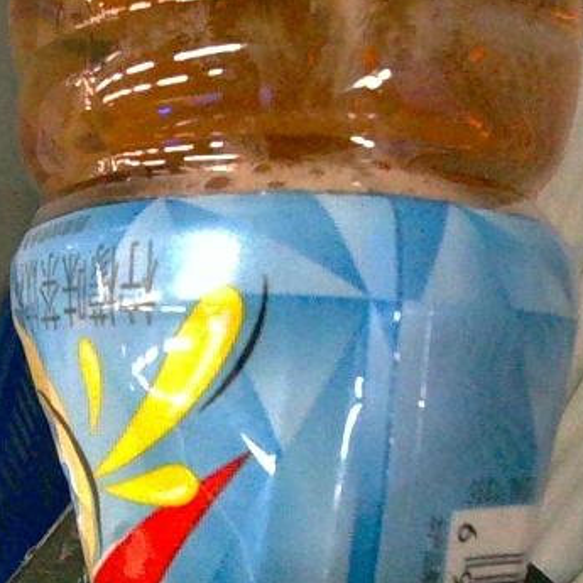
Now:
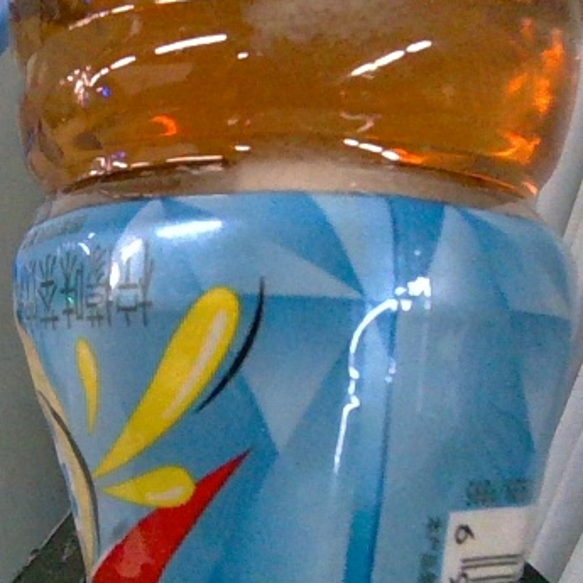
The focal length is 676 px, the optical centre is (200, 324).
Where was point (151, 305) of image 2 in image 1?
moved
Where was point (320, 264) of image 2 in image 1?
moved
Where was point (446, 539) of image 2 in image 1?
moved
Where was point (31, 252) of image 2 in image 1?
moved
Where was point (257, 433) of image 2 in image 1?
moved
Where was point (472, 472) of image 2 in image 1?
moved
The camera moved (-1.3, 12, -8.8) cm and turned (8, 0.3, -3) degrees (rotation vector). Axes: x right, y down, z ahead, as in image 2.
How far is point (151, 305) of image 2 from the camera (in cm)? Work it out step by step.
In image 1: it moved, so can't triangulate
Estimated depth ~ 6.1 cm
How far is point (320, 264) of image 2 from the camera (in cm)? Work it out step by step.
In image 1: it moved, so can't triangulate
Estimated depth ~ 5.8 cm
